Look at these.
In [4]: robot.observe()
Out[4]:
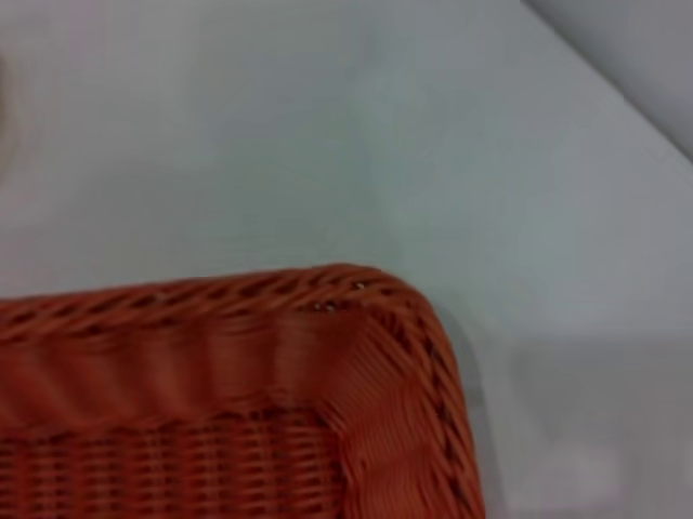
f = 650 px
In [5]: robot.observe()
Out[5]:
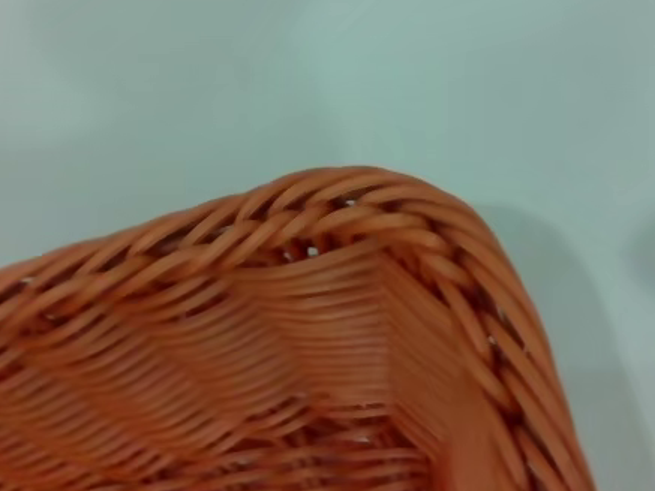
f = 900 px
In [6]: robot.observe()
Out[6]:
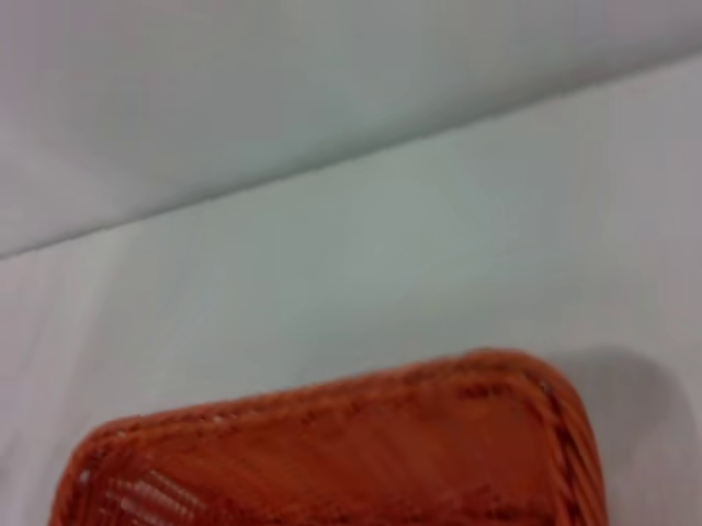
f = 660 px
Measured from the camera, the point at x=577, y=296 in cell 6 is 345 millimetres away.
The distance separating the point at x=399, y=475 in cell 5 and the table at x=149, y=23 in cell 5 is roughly 186 millimetres.
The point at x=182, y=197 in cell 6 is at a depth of 578 millimetres.
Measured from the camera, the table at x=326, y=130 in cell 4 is 356 millimetres away.
